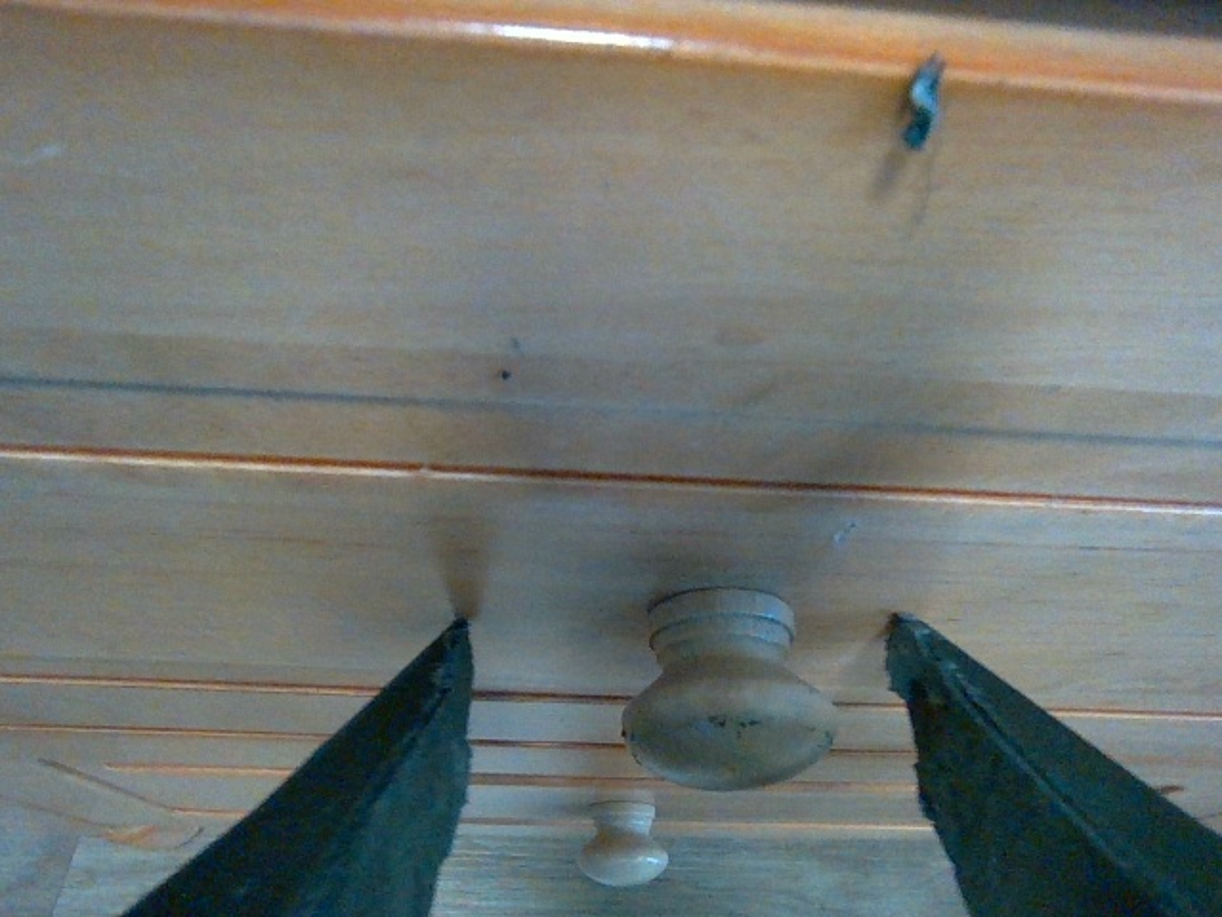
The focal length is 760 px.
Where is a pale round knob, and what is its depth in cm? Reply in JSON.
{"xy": [726, 694], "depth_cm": 8.3}
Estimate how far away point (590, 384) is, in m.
0.06
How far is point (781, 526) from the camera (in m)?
0.08
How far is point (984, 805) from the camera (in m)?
0.08
